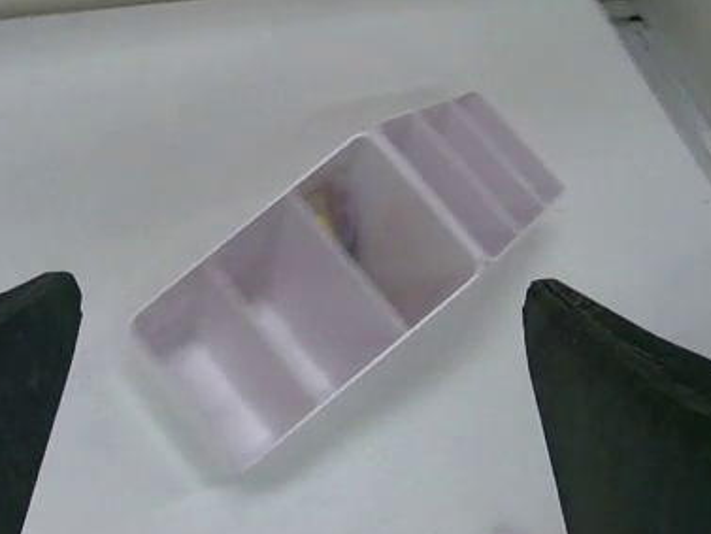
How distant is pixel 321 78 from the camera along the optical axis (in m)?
0.552

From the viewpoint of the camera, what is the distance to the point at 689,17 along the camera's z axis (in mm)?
752

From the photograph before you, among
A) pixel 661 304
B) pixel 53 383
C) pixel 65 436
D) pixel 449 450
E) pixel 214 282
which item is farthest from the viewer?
pixel 661 304

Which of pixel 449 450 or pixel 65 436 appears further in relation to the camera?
pixel 449 450

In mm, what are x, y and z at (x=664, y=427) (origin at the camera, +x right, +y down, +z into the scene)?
(37, 19, 92)

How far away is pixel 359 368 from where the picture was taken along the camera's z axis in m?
0.395

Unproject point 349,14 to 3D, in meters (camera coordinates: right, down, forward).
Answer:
(-0.005, -0.206, 0.588)

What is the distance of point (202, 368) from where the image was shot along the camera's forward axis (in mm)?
426

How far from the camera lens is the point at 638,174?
63.6 cm

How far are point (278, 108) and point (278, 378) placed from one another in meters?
0.227

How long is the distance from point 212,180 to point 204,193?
0.039 ft

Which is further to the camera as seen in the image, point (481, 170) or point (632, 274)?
point (632, 274)

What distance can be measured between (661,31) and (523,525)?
0.558 m

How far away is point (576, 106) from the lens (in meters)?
0.641

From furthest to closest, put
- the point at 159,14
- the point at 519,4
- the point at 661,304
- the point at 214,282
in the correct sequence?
the point at 519,4 → the point at 661,304 → the point at 159,14 → the point at 214,282

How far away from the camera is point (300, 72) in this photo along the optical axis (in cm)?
54.7

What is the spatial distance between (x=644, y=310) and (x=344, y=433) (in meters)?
0.267

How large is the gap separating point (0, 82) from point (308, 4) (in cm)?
24.2

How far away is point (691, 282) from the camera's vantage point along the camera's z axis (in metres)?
0.608

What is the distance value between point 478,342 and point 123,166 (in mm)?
265

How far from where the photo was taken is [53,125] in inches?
18.16

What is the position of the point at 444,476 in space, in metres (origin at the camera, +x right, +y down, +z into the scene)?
(0.054, 0.128, 0.469)

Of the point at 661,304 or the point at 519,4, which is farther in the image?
the point at 519,4
